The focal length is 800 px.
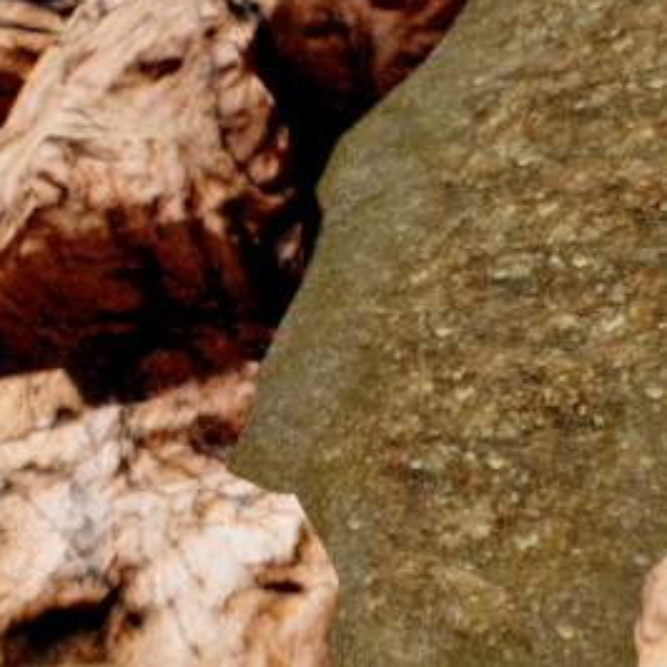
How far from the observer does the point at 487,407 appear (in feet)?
35.6

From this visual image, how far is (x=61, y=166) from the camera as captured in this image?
43.1 feet

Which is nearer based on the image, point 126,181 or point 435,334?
point 435,334

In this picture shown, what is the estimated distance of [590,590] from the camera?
9.31m

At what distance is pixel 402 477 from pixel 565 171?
5.08m

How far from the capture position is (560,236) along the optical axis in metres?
11.3

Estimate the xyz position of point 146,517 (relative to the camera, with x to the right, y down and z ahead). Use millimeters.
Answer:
(-2730, 2676, 11828)

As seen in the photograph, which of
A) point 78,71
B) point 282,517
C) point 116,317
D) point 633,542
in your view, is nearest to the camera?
point 633,542

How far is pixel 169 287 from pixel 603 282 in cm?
684

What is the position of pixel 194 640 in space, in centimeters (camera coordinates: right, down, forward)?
(-184, 403, 1073)

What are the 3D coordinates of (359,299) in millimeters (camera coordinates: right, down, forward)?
(416, -553, 12744)

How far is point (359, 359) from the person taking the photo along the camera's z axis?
12.2 m

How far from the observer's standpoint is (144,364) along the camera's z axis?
1322 cm

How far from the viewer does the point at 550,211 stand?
457 inches

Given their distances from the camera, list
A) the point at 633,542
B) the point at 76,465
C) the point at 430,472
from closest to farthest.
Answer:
the point at 633,542 → the point at 430,472 → the point at 76,465

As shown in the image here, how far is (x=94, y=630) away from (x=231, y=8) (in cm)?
1053

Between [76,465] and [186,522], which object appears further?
[76,465]

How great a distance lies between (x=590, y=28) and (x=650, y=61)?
137 cm

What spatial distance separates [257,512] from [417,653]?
3.03 metres

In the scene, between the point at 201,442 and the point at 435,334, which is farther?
the point at 201,442

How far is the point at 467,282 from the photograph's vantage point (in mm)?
11860

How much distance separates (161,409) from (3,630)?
3.83 metres

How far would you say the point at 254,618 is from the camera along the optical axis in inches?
425
